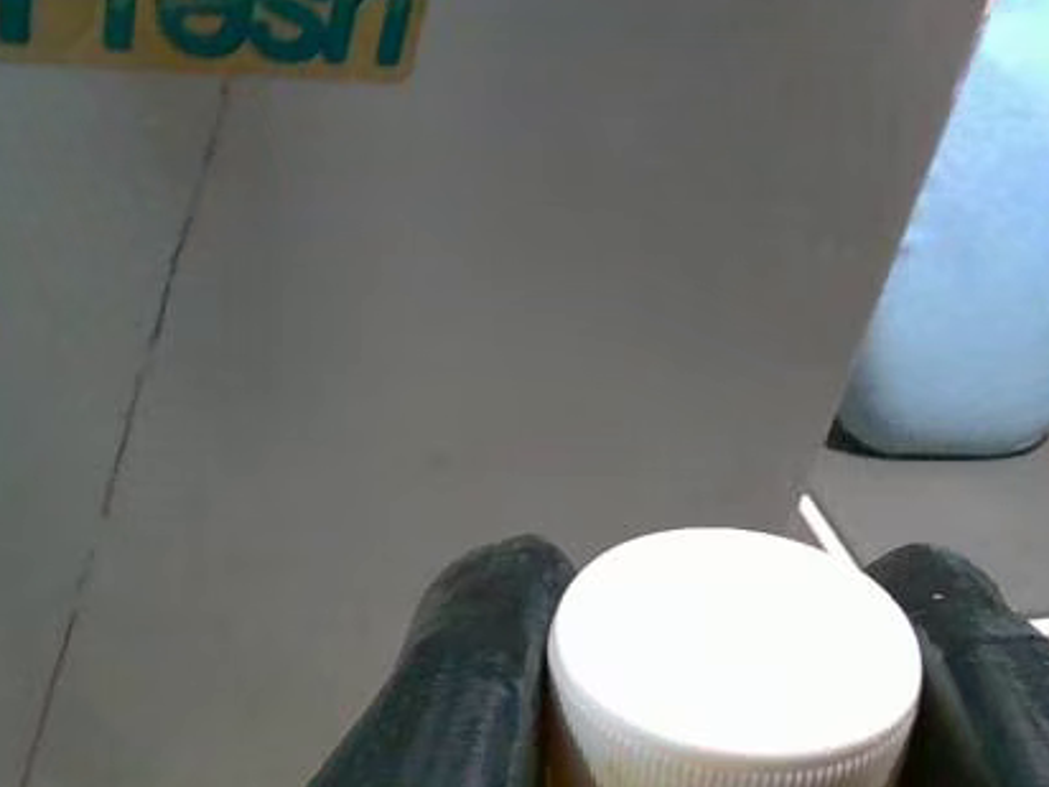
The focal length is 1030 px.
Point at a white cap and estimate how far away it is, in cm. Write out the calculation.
Location: (734, 671)
Edge pixels: (563, 730), (907, 730)
Span in pixels = 907 - 563 = 344 px
Actual span ≈ 2.4 cm
Depth = focal length · actual span / span in pixels = 1030 · 2.4 / 344 = 7.2 cm
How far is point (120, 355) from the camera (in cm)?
33.6
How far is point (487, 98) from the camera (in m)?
0.333
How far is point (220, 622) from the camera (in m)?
0.433
